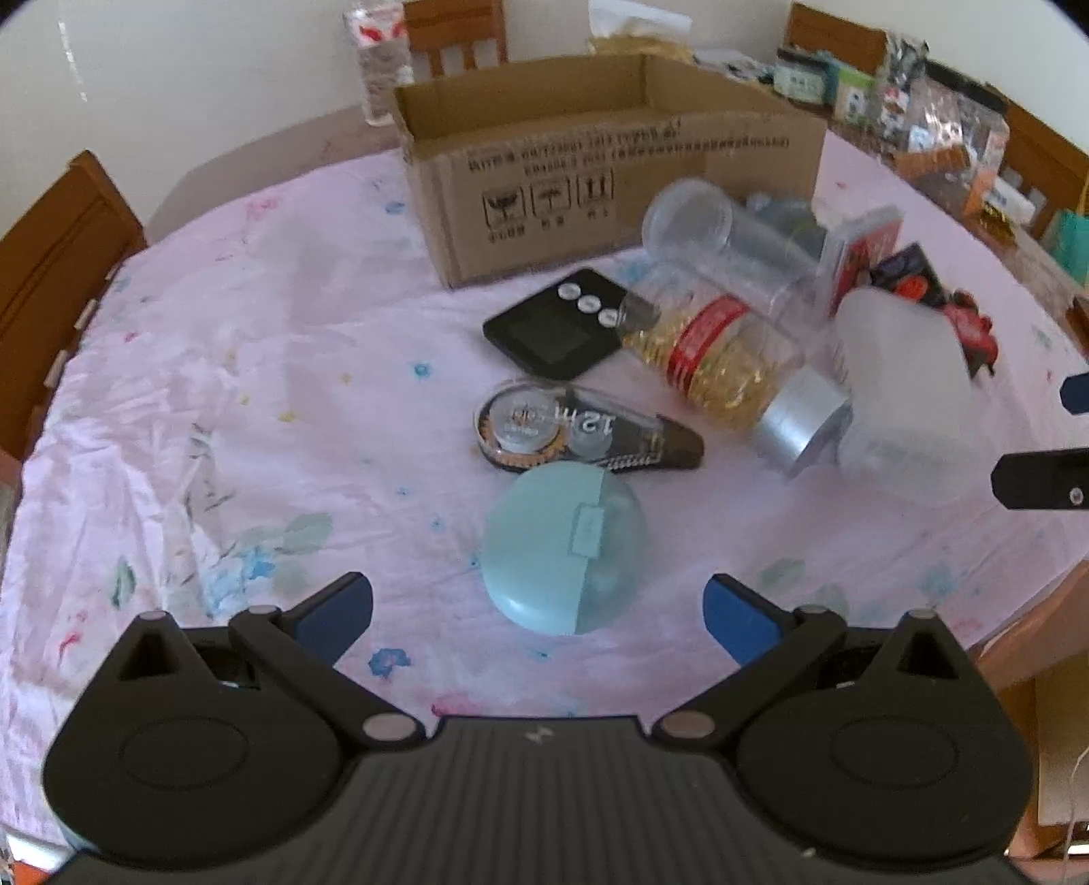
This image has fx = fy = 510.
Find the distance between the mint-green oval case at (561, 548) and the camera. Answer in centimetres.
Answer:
Estimated at 14.6 centimetres.
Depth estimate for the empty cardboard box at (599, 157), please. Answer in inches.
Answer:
It's 8.4 inches away.
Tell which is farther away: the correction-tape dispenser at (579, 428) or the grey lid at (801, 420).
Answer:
Looks like the correction-tape dispenser.
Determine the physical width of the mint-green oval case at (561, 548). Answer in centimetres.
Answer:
5.1 centimetres
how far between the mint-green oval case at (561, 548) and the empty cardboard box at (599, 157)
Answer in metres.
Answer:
approx 0.187 metres
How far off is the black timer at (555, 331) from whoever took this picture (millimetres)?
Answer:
The depth is 221 millimetres.
